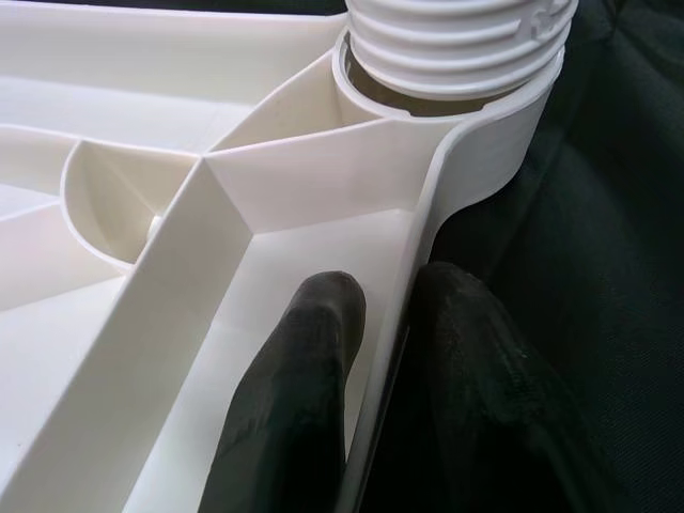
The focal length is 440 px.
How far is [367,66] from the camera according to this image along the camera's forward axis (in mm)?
111

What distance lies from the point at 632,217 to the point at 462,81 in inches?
2.74

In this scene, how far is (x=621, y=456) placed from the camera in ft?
0.316

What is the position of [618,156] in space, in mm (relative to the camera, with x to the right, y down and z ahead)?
(87, -30, 139)

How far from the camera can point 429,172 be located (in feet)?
0.340

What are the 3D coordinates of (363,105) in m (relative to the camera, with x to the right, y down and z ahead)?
(0.005, -0.039, 0.116)

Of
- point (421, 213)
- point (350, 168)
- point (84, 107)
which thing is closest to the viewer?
point (421, 213)

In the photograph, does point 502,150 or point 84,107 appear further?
point 84,107

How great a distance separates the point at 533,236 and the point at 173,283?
4.19 inches

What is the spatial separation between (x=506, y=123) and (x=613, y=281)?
2.10 inches

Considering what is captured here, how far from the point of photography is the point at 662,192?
129 mm

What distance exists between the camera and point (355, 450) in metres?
0.073

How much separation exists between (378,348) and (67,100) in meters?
0.223

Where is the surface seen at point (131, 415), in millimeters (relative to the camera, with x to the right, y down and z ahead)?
(-56, 43, 115)

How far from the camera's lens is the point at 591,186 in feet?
0.445

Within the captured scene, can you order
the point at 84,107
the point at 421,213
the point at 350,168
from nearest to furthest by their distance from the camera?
the point at 421,213 < the point at 350,168 < the point at 84,107

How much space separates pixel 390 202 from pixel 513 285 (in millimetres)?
43

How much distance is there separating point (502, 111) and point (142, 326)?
0.346ft

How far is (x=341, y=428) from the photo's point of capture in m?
0.063

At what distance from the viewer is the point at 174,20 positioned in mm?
176

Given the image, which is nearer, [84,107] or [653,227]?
[653,227]

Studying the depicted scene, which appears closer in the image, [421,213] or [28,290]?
[421,213]

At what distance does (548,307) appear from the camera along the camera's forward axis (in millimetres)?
119
